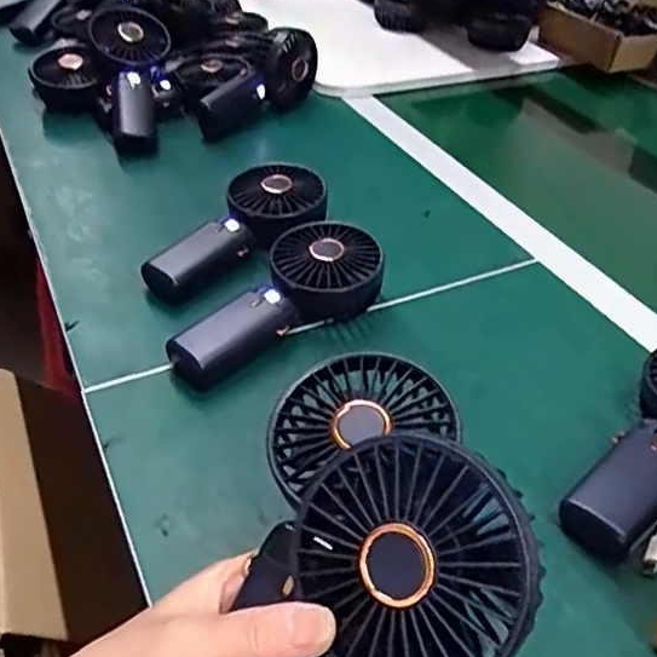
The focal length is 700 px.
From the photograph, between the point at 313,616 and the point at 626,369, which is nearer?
the point at 313,616

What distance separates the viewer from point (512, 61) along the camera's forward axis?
1018mm

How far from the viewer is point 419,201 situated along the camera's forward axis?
716 mm

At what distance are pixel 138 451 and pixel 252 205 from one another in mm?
263

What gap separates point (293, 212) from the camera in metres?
0.621

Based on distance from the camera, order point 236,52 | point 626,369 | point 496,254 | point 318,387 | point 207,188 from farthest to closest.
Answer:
1. point 236,52
2. point 207,188
3. point 496,254
4. point 626,369
5. point 318,387

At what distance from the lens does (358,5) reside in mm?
1123

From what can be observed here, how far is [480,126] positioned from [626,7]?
26.9 centimetres

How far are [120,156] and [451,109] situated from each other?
19.92 inches

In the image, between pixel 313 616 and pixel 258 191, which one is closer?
pixel 313 616

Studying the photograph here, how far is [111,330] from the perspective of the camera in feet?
1.809

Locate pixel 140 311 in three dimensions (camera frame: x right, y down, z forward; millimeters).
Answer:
(-153, -14, 571)

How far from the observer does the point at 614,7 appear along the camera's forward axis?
1.035 meters

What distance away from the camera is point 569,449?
0.463m

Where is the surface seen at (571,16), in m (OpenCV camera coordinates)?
(0.357, -0.459, 1.021)

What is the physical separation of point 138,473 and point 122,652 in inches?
7.70

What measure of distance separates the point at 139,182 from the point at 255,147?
0.458ft

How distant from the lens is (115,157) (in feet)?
2.602

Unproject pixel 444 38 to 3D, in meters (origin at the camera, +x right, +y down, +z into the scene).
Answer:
(0.176, -0.440, 1.054)

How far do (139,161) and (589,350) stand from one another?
1.812 ft

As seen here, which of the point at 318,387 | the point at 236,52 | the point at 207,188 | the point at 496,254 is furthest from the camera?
the point at 236,52

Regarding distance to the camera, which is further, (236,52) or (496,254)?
(236,52)

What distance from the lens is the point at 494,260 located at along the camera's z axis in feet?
2.193
